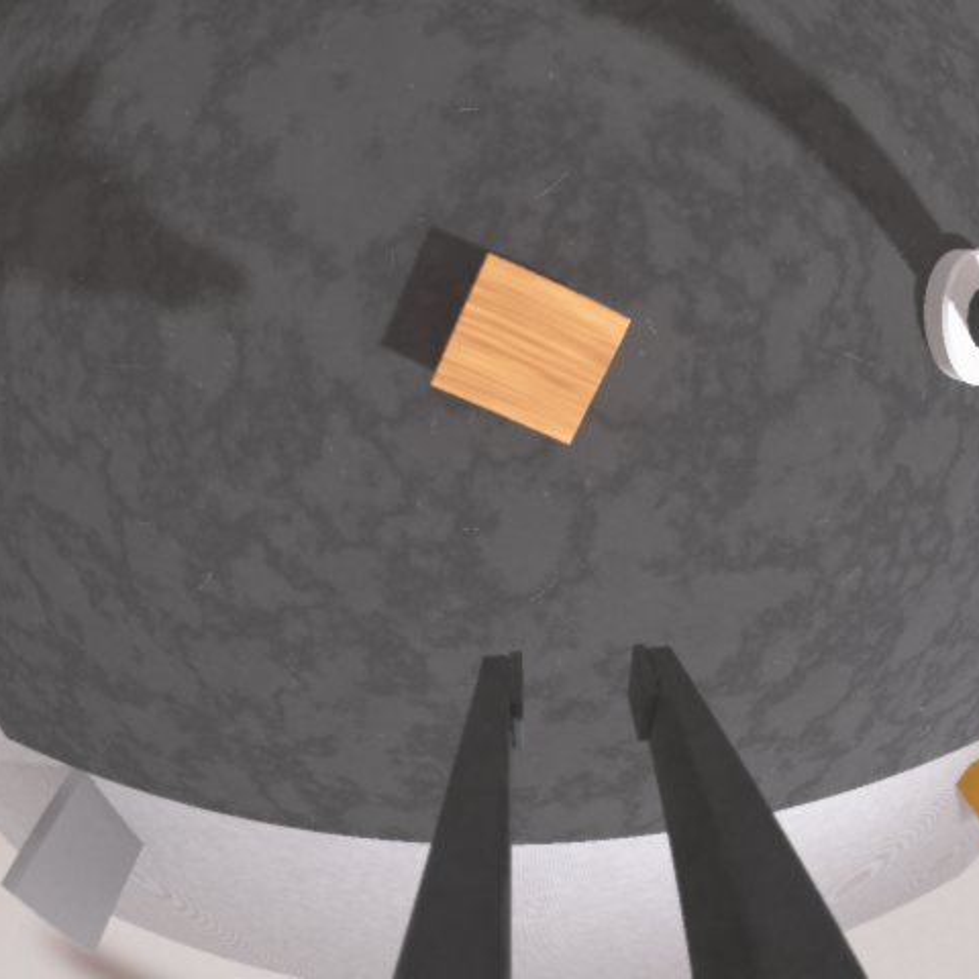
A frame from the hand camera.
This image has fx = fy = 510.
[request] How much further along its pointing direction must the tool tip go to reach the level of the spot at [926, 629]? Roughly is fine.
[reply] That'd be 179 millimetres.
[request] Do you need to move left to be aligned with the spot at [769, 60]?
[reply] No.
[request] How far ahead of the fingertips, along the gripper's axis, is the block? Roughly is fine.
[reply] Estimated 142 millimetres.
